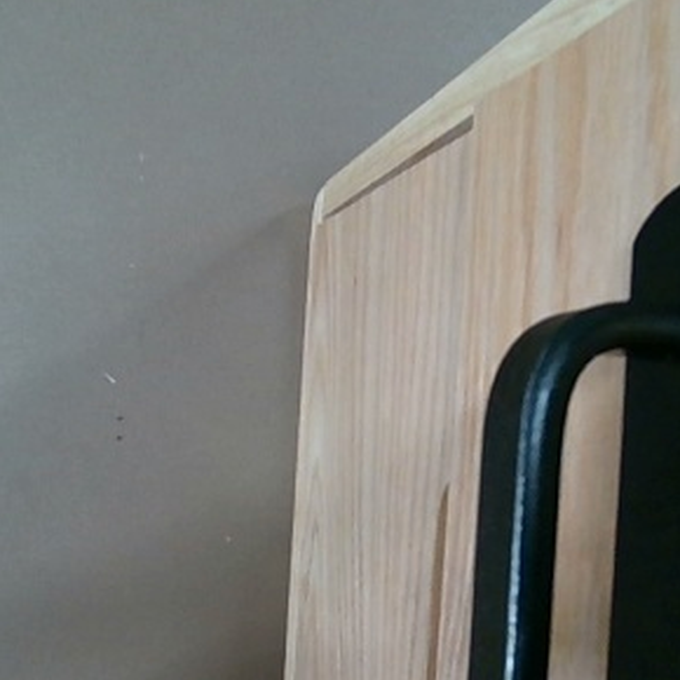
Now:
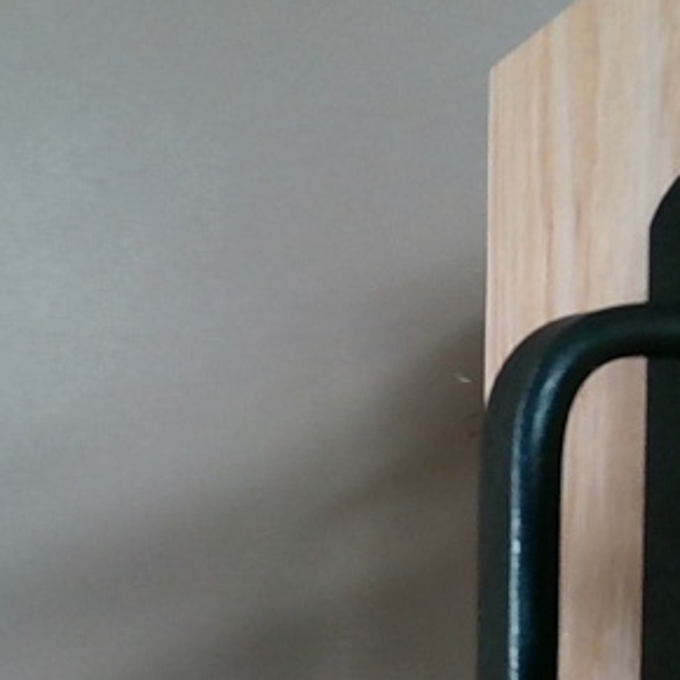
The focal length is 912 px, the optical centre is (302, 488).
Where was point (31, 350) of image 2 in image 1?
out of view
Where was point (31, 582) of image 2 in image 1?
out of view
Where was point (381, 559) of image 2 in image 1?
[2, 569]
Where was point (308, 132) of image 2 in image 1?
out of view
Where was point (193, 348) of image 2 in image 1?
out of view
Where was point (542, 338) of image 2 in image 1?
on the gripper
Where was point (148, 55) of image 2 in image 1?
out of view
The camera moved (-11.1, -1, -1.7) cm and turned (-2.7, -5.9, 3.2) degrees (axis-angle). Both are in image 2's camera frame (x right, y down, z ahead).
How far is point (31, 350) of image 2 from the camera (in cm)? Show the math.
In image 1: out of view, so can't triangulate
Depth by eye ≈ 34.0 cm
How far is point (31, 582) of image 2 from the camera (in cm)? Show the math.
In image 1: out of view, so can't triangulate
Depth by eye ≈ 35.0 cm
